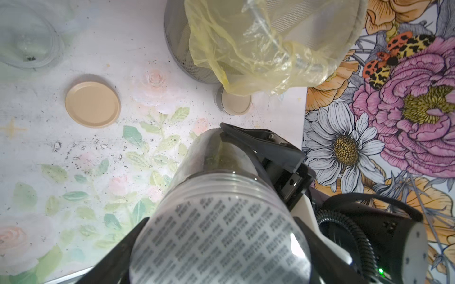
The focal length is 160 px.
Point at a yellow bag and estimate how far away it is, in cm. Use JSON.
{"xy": [272, 45], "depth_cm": 14.7}
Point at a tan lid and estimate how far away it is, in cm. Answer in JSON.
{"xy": [92, 102], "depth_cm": 28.9}
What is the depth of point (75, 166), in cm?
30.2
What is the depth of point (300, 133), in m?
0.643
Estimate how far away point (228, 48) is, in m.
0.166
